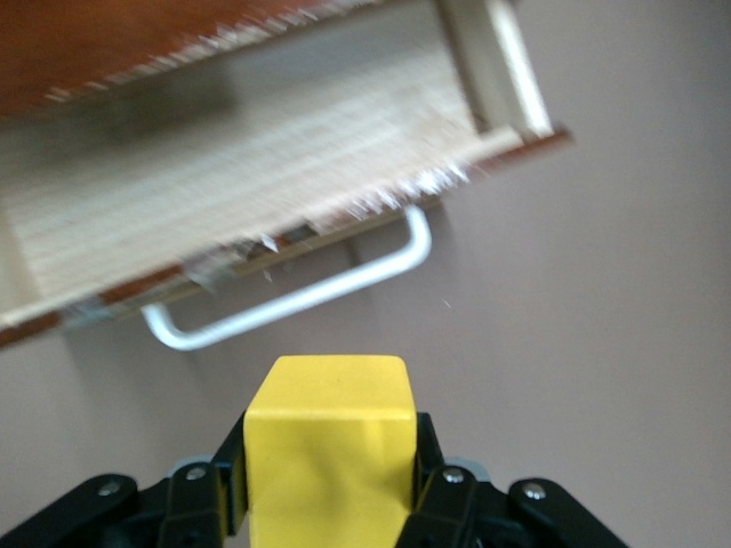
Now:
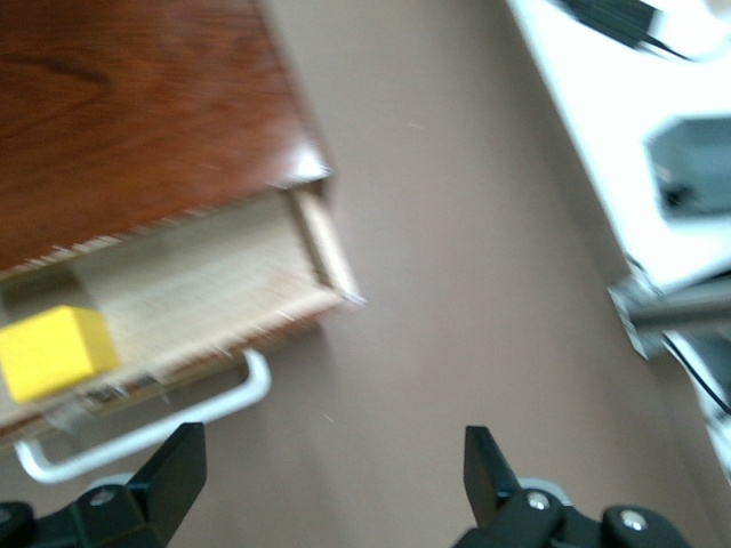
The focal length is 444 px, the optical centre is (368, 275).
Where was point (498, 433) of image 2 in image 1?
[633, 327]
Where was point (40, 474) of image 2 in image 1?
[172, 341]
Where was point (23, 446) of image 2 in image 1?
[152, 312]
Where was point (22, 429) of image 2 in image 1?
[159, 287]
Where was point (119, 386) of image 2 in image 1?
[265, 239]
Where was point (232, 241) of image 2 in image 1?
[371, 72]
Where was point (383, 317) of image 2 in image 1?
[512, 192]
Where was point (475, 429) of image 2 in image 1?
on the gripper
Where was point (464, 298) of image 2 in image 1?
[607, 172]
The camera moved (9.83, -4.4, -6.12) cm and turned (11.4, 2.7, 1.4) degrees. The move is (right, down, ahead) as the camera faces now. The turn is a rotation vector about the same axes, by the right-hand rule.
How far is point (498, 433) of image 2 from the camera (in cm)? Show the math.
Match in image 1: (633, 327)
Lens distortion: small
Corrected for the turn = (633, 327) rotated by (-11.4, -2.7, -1.4) degrees = (618, 411)
Parallax in x = 618 - 498 = 120 px
Pixels from centre = 618 - 368 = 250 px
Depth = (focal length · move right - pixels from centre · move ahead) / parallax = (444 · 9.83 - 250 · (-6.12)) / 120 = (4364.52 - (-1530)) / 120 = 5894.52 / 120 = 49.1 cm
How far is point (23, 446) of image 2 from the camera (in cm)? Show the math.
Match in image 1: (152, 312)
Lens distortion: small
Corrected for the turn = (152, 312) rotated by (-11.4, -2.7, -1.4) degrees = (118, 412)
Parallax in x = 118 - 23 = 95 px
Pixels from centre = 118 - 368 = -250 px
Depth = (focal length · move right - pixels from centre · move ahead) / parallax = (444 · 9.83 - (-250) · (-6.12)) / 95 = (4364.52 - 1530) / 95 = 2834.52 / 95 = 29.8 cm
